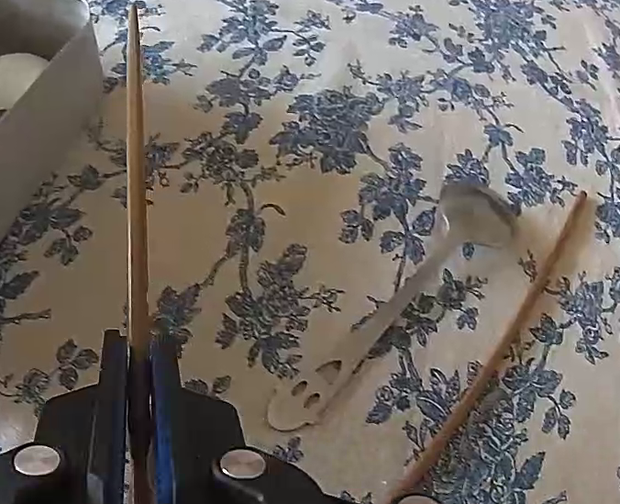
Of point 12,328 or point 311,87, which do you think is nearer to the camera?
point 12,328

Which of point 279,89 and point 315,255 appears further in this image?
point 279,89

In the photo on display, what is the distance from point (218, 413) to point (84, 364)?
0.431 ft

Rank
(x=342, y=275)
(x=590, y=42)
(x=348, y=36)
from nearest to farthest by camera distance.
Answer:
1. (x=342, y=275)
2. (x=348, y=36)
3. (x=590, y=42)

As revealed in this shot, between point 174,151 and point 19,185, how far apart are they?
79 millimetres

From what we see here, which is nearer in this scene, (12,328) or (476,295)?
(12,328)

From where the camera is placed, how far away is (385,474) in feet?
0.66

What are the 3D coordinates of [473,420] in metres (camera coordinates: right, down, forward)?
(0.070, 0.067, 0.219)

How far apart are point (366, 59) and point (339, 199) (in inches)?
4.51

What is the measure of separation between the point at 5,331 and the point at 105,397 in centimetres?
14.4

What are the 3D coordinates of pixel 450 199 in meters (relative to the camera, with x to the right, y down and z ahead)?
(0.072, -0.025, 0.279)

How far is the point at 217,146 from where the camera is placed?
279 millimetres

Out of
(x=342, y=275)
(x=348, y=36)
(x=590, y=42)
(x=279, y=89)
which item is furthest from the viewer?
(x=590, y=42)

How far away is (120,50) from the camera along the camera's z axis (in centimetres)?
31.3

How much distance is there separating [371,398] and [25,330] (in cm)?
14.3

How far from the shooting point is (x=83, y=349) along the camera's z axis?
21.0 centimetres

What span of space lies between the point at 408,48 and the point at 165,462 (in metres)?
0.32

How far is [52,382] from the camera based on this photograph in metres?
0.20

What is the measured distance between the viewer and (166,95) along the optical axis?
296mm

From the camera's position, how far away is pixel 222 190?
0.865ft

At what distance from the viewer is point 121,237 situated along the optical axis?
24.2 cm

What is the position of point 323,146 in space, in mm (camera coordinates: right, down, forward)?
(8, -53, 285)

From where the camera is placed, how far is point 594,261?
272mm
